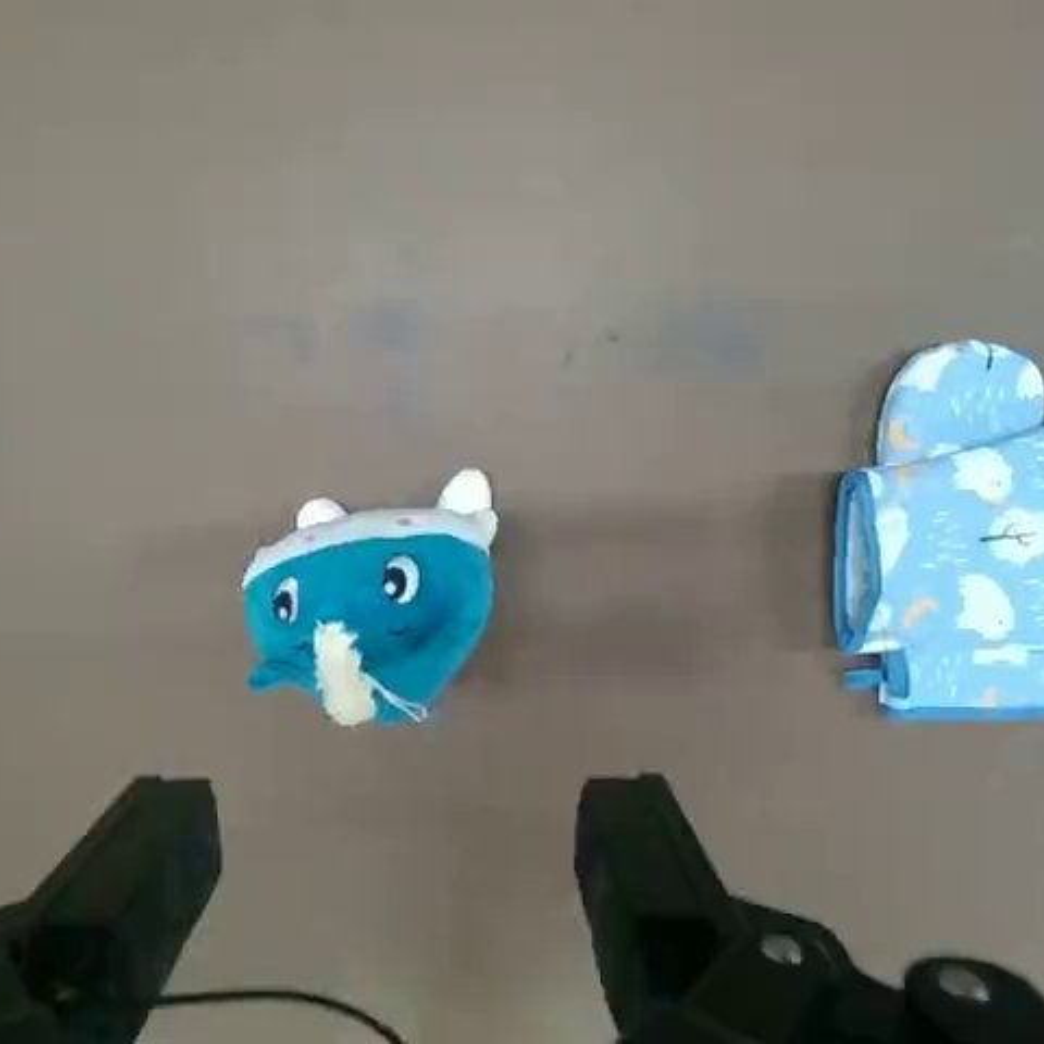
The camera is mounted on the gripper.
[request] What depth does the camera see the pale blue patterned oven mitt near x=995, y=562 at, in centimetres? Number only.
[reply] 55.2
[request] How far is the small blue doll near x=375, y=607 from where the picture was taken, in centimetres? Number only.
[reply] 41.9
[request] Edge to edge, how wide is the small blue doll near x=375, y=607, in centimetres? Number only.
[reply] 13.6
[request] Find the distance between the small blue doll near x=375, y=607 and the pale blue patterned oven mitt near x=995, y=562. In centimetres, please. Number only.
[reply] 41.9
